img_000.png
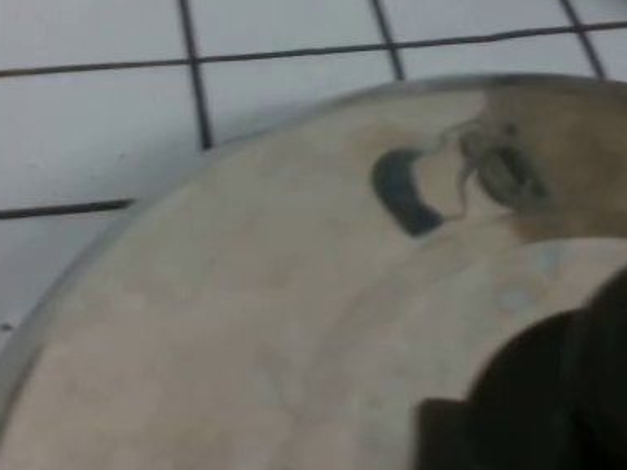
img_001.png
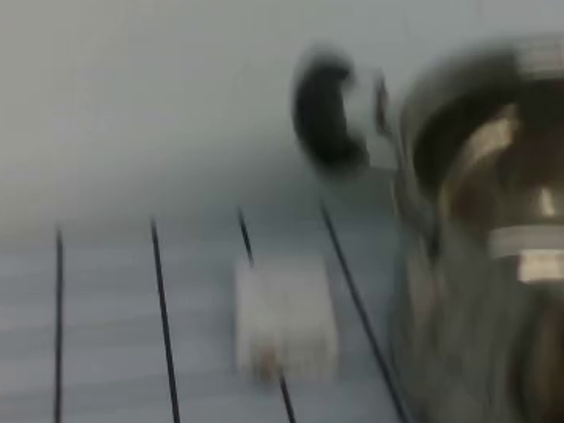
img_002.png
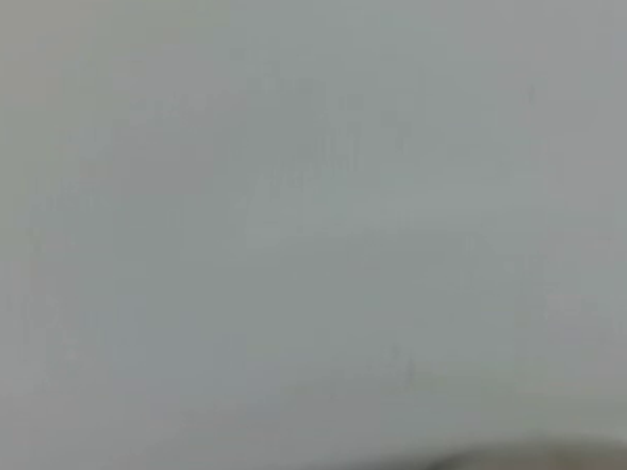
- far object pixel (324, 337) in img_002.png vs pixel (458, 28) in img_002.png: pixel (324, 337) in img_002.png
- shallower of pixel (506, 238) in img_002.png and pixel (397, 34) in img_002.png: pixel (397, 34) in img_002.png
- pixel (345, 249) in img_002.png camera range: 22.7 inches
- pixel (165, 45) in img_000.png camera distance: 9.5 inches
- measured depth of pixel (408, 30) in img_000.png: 9.9 inches
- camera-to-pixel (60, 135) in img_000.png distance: 8.7 inches
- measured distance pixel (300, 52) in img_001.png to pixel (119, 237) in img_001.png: 5.8 inches
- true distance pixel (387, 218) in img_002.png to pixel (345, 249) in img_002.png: 0.9 inches
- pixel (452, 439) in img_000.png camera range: 4.0 inches
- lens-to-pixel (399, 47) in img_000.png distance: 9.7 inches
